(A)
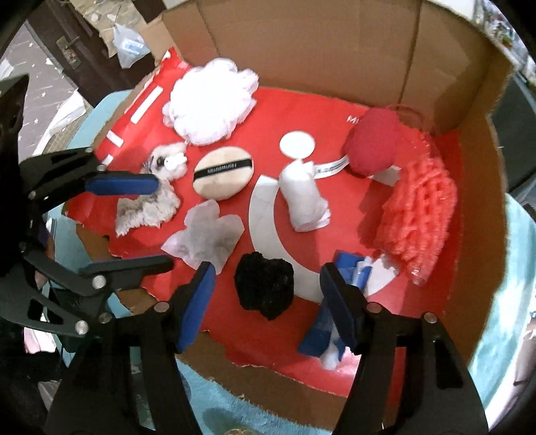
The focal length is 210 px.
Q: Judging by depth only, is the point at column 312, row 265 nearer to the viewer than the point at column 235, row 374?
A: nope
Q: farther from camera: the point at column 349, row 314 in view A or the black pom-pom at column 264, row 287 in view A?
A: black pom-pom at column 264, row 287 in view A
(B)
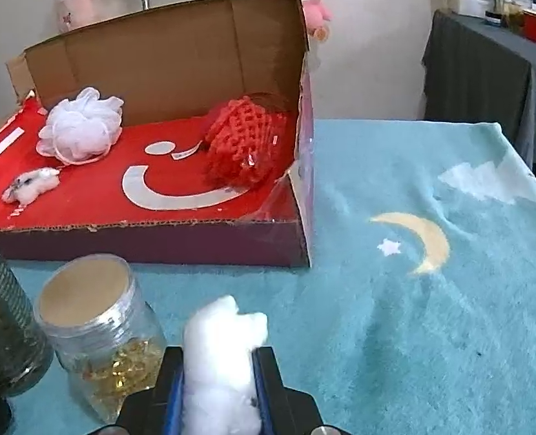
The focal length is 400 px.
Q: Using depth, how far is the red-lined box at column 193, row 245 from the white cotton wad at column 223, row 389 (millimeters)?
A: 141
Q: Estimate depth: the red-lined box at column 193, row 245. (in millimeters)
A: 228
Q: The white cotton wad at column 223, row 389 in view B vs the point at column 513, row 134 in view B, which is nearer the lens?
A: white cotton wad at column 223, row 389 in view B
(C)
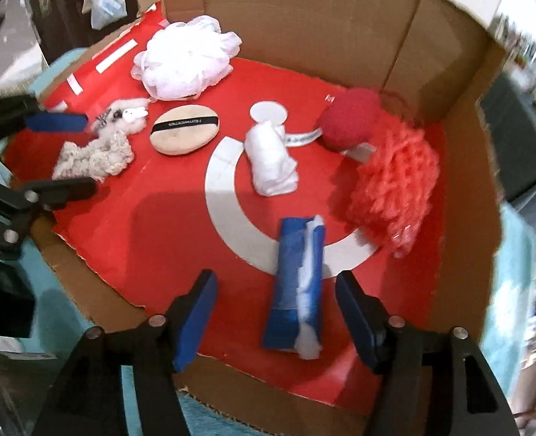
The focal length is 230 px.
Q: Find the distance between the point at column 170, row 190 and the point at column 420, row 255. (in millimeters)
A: 173
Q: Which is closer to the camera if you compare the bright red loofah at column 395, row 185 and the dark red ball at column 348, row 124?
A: bright red loofah
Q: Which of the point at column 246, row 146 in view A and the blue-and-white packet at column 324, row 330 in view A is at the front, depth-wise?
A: blue-and-white packet at column 324, row 330 in view A
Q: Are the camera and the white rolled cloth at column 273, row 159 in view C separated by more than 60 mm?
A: yep
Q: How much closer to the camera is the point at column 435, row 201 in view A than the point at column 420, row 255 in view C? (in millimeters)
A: 36
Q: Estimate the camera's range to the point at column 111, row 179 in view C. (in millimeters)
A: 153
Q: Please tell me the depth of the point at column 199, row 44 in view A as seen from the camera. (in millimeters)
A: 182
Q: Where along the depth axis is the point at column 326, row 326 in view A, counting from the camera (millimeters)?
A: 112
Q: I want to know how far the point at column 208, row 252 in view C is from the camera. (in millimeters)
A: 137
